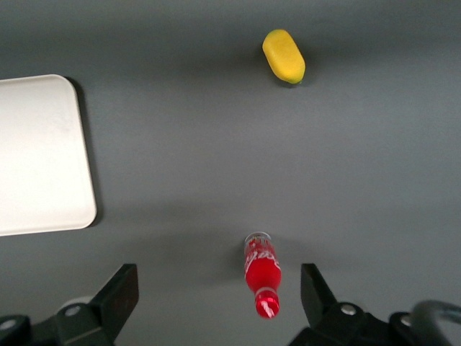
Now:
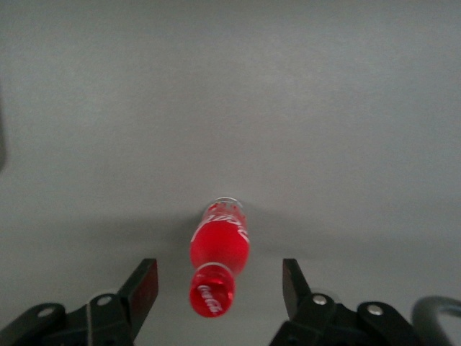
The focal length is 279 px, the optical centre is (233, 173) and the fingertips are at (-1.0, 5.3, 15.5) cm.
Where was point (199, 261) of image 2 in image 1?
[256, 287]
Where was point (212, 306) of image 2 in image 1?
[269, 313]
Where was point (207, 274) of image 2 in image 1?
[264, 295]
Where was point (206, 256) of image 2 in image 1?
[259, 283]
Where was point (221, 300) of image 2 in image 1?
[273, 309]
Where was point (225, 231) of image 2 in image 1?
[267, 265]
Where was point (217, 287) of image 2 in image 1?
[270, 302]
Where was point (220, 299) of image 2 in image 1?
[272, 308]
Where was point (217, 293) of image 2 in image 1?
[271, 306]
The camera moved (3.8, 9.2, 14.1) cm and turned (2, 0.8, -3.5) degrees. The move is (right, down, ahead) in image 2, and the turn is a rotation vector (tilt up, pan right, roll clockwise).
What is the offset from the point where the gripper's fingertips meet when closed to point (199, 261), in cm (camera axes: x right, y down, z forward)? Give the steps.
In image 1: (256, 287)
Lens distortion: small
With the camera's turn undone = (256, 287) rotated by (-2, -0.8, 3.5) degrees = (245, 300)
Shift in x = 245 - 199 = 46 px
Pixels from centre = 245 - 233 = 12 px
Depth = (focal length * move right - pixels from centre * move ahead) / shift = (279 * 3.8 - 12 * 14.1) / 46 = (1060.2 - 169.2) / 46 = 891 / 46 = 19.4 cm
Right of the camera = (x - centre x) * depth / focal length = (199 - 233) * 19.4 / 279 = -2.4 cm
Down from the camera = (y - centre y) * depth / focal length = (261 - 173) * 19.4 / 279 = 6.1 cm
From the fingertips = (right, down, depth) - fingertips = (-2.4, 6.1, 19.4) - (-1.0, 5.3, 15.5) = (-1.4, 0.8, 3.9) cm
If I closed now, would that point be between the fingertips? no
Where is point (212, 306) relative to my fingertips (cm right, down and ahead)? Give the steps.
In image 1: (269, 313)
Lens distortion: small
With the camera's turn undone = (269, 313) rotated by (-2, -0.8, 3.5) degrees = (257, 327)
Shift in x = 257 - 212 = 45 px
Pixels from centre = 257 - 233 = 24 px
Depth = (focal length * move right - pixels from centre * move ahead) / shift = (279 * 3.8 - 24 * 14.1) / 45 = (1060.2 - 338.4) / 45 = 721.8 / 45 = 16.0 cm
Right of the camera = (x - centre x) * depth / focal length = (212 - 233) * 16.0 / 279 = -1.2 cm
Down from the camera = (y - centre y) * depth / focal length = (306 - 173) * 16.0 / 279 = 7.6 cm
From the fingertips = (right, down, depth) - fingertips = (-1.2, 7.6, 16.0) - (-1.0, 5.3, 15.5) = (-0.2, 2.3, 0.5) cm
If I closed now, would that point be between the fingertips? no
